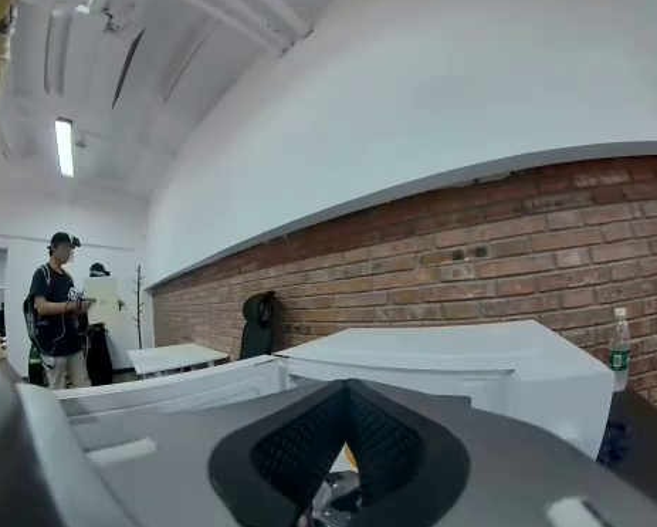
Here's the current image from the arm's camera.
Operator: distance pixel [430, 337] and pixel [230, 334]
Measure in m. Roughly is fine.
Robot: Roughly 1.43 metres in a straight line.
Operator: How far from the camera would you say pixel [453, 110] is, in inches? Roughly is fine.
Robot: About 21 inches.
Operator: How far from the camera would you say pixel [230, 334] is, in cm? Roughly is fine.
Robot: Maybe 142 centimetres.
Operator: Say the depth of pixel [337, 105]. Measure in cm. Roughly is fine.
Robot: Its depth is about 81 centimetres.
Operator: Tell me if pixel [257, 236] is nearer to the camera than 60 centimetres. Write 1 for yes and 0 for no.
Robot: 0
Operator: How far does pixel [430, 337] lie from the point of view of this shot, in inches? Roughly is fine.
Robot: Around 14 inches.
